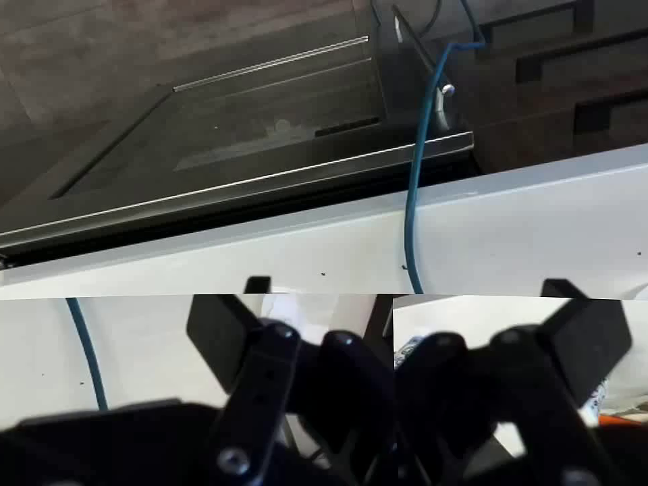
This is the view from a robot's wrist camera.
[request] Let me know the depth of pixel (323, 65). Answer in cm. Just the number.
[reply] 105.1
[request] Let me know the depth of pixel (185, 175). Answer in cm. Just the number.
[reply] 59.0
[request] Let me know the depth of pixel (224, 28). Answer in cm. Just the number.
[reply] 122.0
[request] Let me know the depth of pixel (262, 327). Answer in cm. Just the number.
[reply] 12.3
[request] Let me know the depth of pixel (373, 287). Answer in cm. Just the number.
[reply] 52.6
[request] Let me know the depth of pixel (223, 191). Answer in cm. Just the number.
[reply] 53.4
